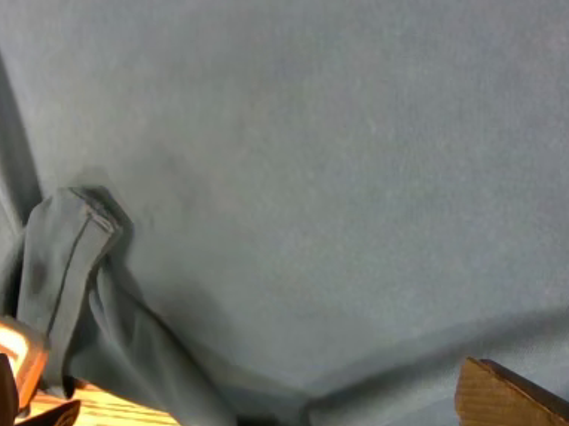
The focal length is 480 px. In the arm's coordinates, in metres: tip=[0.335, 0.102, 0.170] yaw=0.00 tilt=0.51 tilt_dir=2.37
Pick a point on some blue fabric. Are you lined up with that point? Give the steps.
Blue fabric: pixel (391, 125)
Spot straight below the gripper: (371, 243)
Error right in the image ≈ 0.009 m
Error up in the image ≈ 0.064 m
Image right, in the arm's axes = (cos(yaw), sin(yaw)) = (cos(0.00), sin(0.00)) = (1.000, 0.000)
Image up, in the arm's axes = (-sin(yaw), cos(yaw)) = (0.000, 1.000)
Move = error right · image right + error up · image up = 0.009 · (1.000, 0.000) + 0.064 · (0.000, 1.000) = (0.009, 0.064) m
Target = tip + move = (0.335, 0.102) + (0.009, 0.064) = (0.344, 0.166) m
Length of the move = √(0.009² + 0.064²) = 0.065 m
Lined up (within 0.02 m)? 0.065 ≥ 0.02, so no
